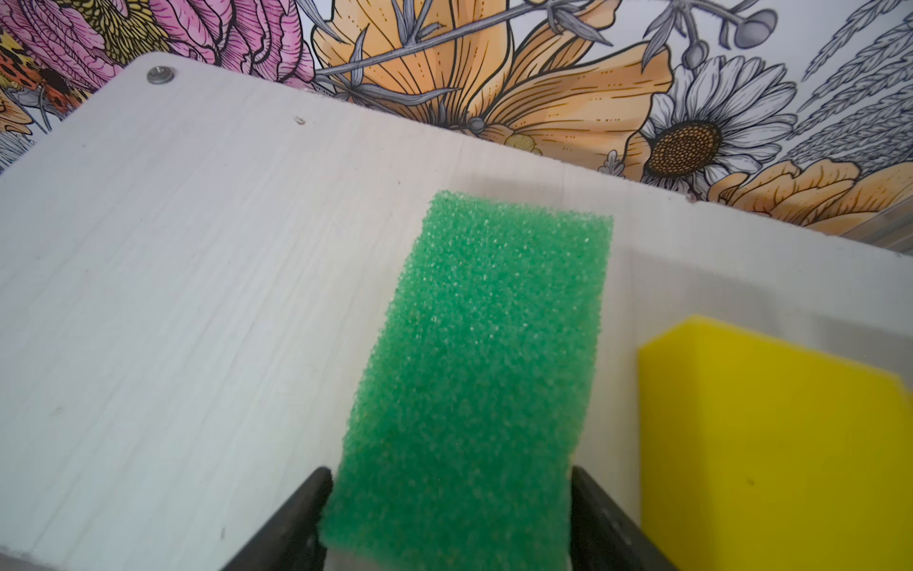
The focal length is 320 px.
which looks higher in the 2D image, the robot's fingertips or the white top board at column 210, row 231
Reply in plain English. In the 2D image, the white top board at column 210, row 231 appears higher than the robot's fingertips.
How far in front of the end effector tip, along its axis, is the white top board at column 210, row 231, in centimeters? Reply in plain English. Along where the gripper points, the separation between its tips and the white top board at column 210, row 231 is 7.1 cm.
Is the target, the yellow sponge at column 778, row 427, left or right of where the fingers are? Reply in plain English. Relative to my fingers, the yellow sponge at column 778, row 427 is on my right.
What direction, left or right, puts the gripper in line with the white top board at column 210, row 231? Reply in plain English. To bring the tool in line with the white top board at column 210, row 231, nudge it left.
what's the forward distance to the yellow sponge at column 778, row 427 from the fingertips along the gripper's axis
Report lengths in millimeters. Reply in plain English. Along the tool axis, the yellow sponge at column 778, row 427 sits beyond the tool tip by 5 mm.
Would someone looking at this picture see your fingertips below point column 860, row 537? No.
